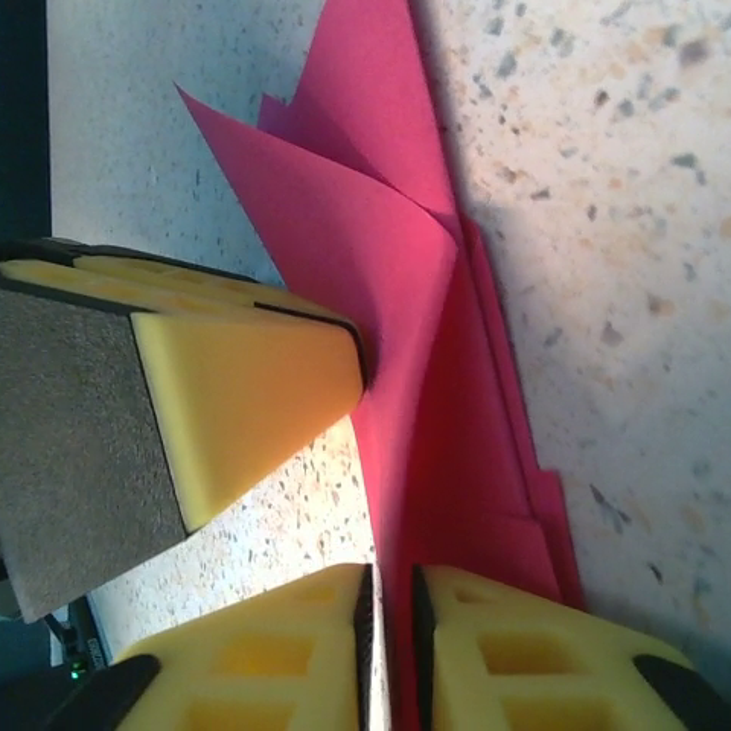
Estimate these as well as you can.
(1) how far in front of the tool tip is the paper seen at (343,189), along the approach
Solution: About 47 mm.
(2) How far is the paper seen at (343,189) displaced sideways from the gripper fingers?
Solution: Left: 9 mm.
(3) Up-down offset from the TCP line to the paper seen at (343,189), per the wrist camera?
Solution: Up: 53 mm.
